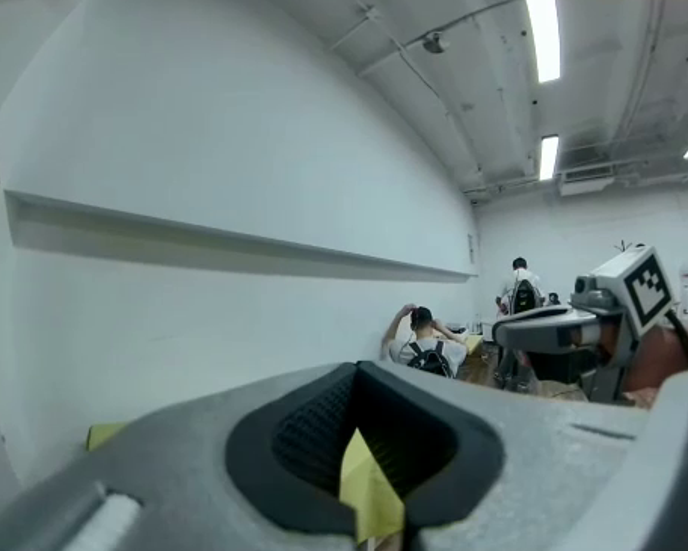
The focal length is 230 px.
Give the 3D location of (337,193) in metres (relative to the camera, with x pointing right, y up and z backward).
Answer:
(-0.046, 0.508, -1.363)

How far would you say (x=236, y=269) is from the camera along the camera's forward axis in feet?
3.458

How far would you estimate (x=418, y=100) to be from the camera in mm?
1935

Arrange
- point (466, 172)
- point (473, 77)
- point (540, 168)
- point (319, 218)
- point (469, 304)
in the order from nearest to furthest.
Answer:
point (319, 218) < point (473, 77) < point (540, 168) < point (466, 172) < point (469, 304)

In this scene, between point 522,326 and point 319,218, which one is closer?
point 522,326

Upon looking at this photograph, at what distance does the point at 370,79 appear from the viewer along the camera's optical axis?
5.632ft

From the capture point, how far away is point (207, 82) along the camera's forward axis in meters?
0.752

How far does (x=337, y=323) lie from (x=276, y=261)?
23.28 inches

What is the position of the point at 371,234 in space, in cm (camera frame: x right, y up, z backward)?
(20.0, 29.2, -160.3)

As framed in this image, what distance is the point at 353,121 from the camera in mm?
1525

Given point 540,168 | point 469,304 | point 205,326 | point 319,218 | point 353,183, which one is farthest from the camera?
point 469,304

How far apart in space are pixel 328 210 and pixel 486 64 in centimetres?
230.8

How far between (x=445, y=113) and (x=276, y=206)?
2.213 meters

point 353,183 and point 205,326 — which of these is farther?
point 353,183

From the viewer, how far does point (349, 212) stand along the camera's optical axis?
1439mm

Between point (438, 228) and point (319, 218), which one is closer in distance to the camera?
point (319, 218)

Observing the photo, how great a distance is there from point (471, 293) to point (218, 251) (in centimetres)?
433.2

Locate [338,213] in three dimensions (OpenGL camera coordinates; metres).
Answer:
(-0.035, 0.381, -1.367)

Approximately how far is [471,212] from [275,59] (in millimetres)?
4522

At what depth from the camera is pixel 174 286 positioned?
0.847 meters

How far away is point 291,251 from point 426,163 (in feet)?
7.391

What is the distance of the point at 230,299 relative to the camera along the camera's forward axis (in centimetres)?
102.5

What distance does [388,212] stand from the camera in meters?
1.799
